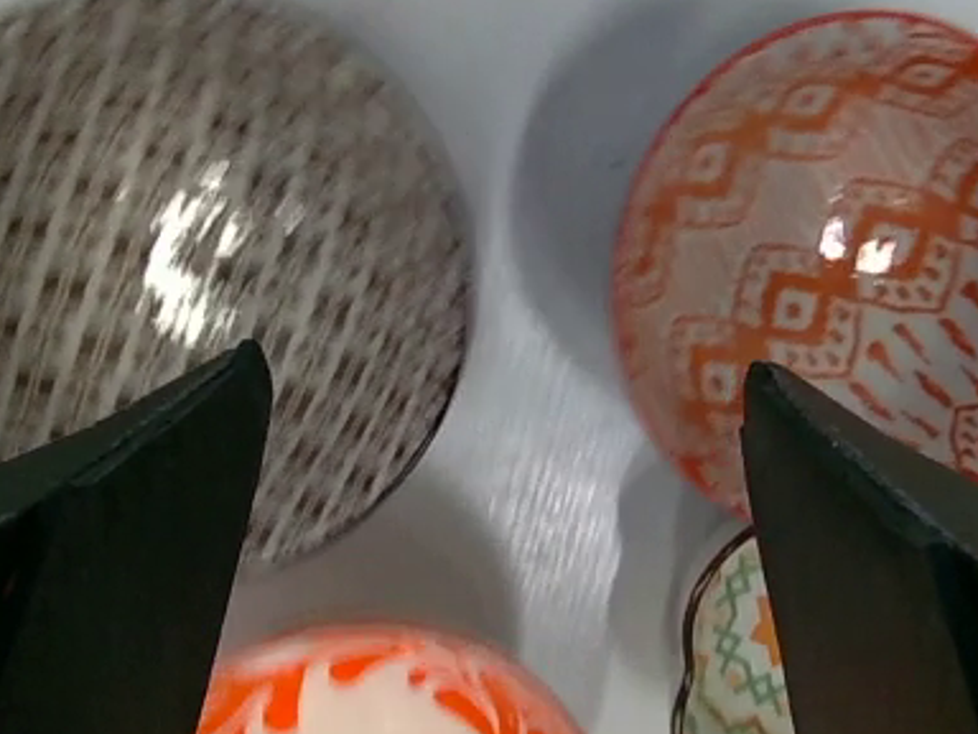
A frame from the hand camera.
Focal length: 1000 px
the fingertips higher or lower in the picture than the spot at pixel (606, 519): higher
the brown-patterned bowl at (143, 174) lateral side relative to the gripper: left
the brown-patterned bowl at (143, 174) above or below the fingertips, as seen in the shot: above
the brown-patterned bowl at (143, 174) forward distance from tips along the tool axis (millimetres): 62
